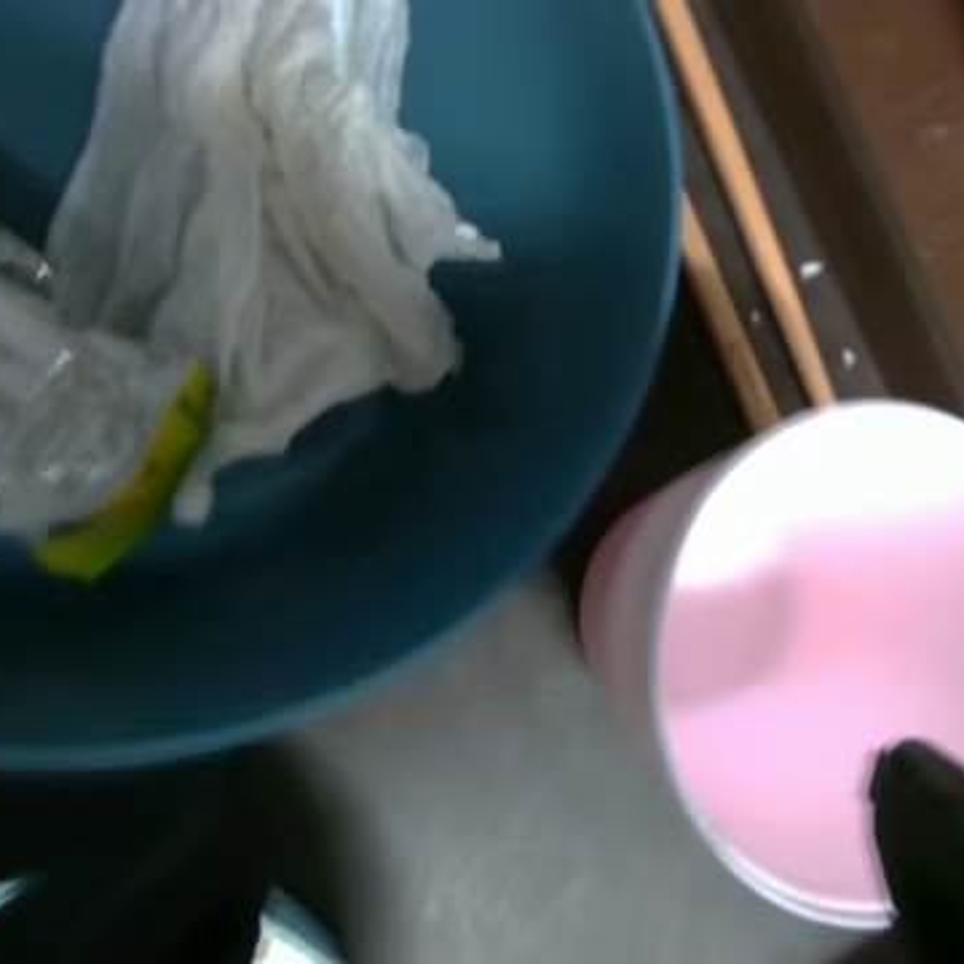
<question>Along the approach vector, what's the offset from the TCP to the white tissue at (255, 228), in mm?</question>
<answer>105</answer>
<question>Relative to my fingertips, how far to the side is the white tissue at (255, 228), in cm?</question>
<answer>left: 6.1</answer>
